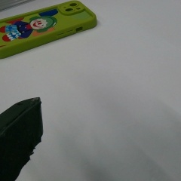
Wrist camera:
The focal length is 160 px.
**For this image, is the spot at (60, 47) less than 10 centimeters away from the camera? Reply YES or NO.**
NO

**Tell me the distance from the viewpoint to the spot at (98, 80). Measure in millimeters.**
179 millimeters

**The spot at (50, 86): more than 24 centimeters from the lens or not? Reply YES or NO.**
NO

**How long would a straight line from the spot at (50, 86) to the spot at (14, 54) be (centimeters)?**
7.8 centimeters

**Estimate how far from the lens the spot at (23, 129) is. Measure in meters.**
0.073 meters

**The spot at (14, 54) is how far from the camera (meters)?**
0.218 meters

